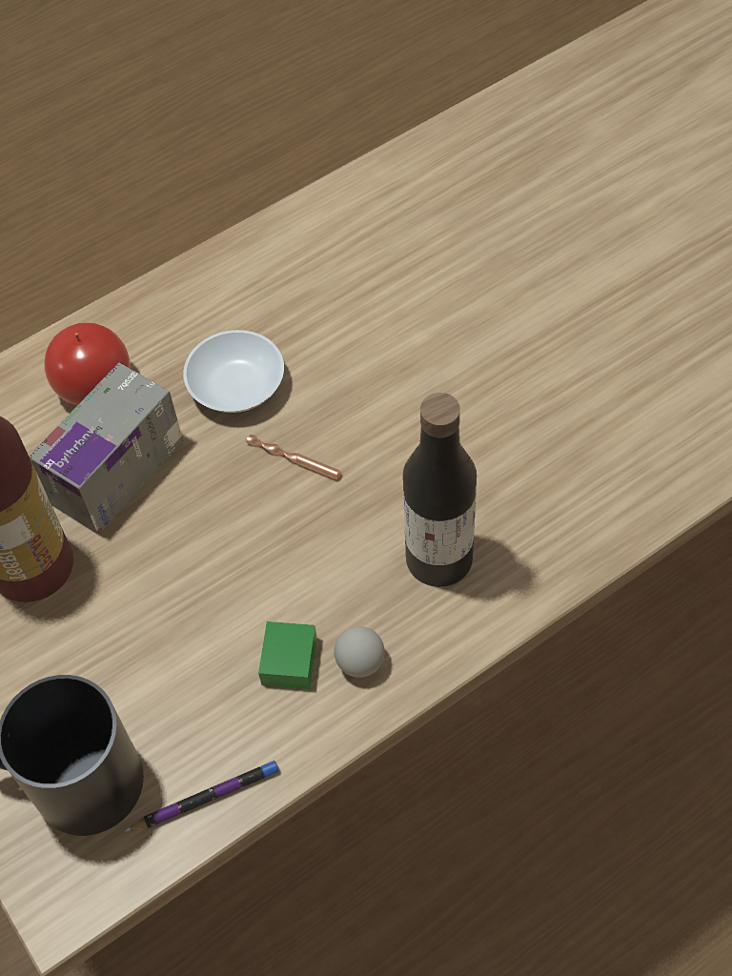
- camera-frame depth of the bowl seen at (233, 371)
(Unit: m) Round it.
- ~1.3 m
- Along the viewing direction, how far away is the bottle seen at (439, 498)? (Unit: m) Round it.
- ~1.1 m
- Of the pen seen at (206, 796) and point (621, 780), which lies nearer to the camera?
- The pen seen at (206, 796)
